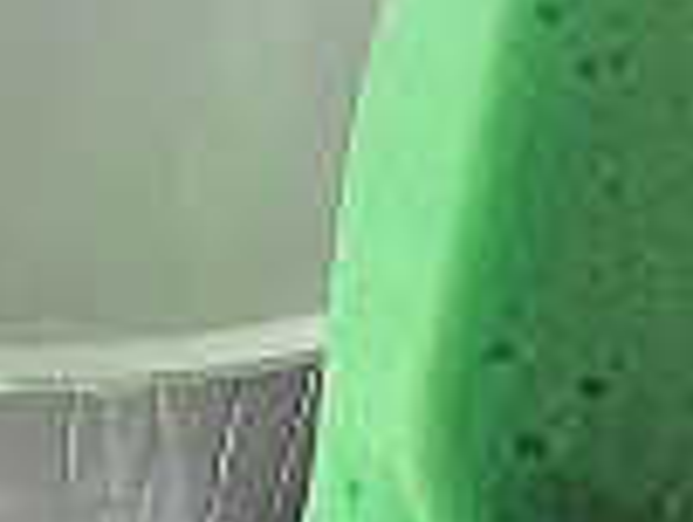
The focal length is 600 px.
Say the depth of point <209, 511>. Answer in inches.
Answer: 27.3 in
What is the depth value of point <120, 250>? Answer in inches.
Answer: 8.9 in
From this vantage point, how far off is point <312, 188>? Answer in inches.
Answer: 9.4 in
